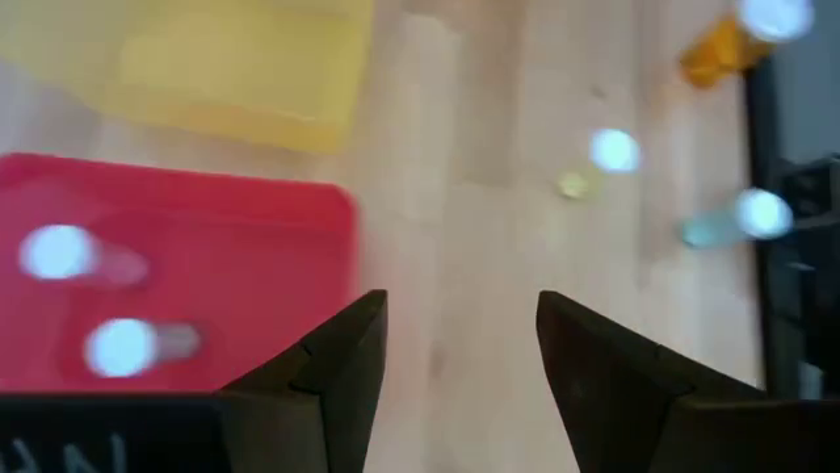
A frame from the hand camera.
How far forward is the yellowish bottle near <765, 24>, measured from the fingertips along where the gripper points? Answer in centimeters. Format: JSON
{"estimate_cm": 21.6}

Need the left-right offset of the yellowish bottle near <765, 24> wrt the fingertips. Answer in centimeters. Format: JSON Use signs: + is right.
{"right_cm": 21.6}

